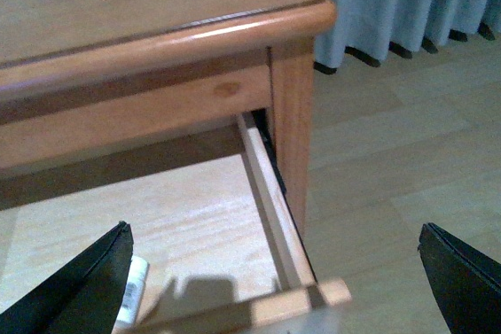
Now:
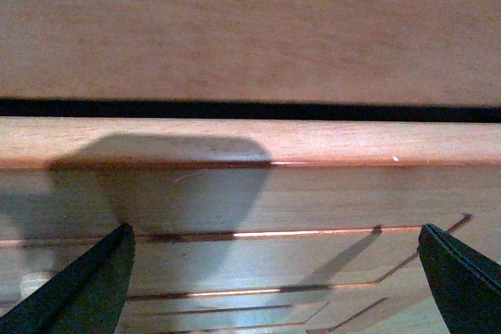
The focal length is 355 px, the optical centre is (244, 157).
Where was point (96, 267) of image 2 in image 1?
on the gripper
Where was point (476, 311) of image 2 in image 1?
on the gripper
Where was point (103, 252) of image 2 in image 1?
on the gripper
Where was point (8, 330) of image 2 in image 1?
on the gripper
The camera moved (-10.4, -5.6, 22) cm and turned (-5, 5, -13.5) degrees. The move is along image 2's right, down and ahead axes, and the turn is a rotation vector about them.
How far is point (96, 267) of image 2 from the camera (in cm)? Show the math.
Same point in image 1: it moves with the camera, so can't triangulate
Depth: about 7.9 cm
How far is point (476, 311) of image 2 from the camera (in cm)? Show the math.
Same point in image 1: it moves with the camera, so can't triangulate
Depth: about 7.9 cm
